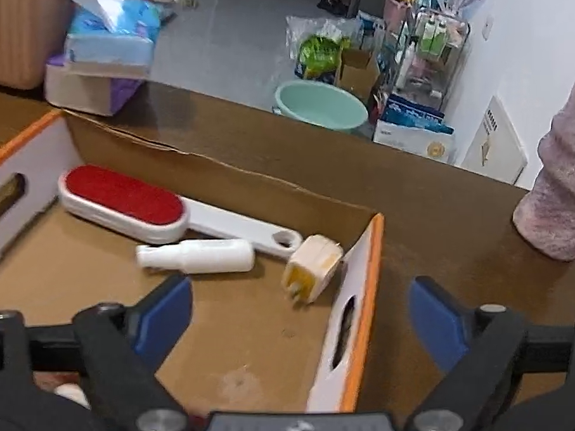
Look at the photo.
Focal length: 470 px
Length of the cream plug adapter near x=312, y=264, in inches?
About 2.4 in.
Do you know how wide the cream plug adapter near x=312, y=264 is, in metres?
About 0.037 m.
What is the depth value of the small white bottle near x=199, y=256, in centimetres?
About 38.2 cm.
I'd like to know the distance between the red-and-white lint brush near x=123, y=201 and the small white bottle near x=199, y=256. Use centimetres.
About 9.0 cm.
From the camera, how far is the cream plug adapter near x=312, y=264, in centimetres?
About 38.3 cm.
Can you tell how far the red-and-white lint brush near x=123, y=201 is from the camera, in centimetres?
About 40.4 cm.
